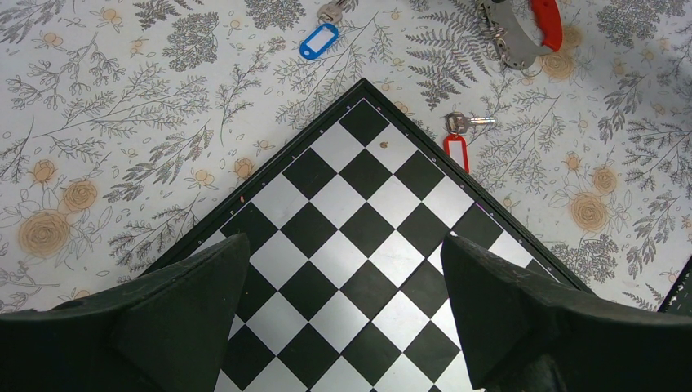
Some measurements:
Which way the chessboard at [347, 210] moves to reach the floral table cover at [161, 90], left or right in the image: left.
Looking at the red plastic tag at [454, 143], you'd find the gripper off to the left in this shot.
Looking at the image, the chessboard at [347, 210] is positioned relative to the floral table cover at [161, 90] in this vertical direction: down.
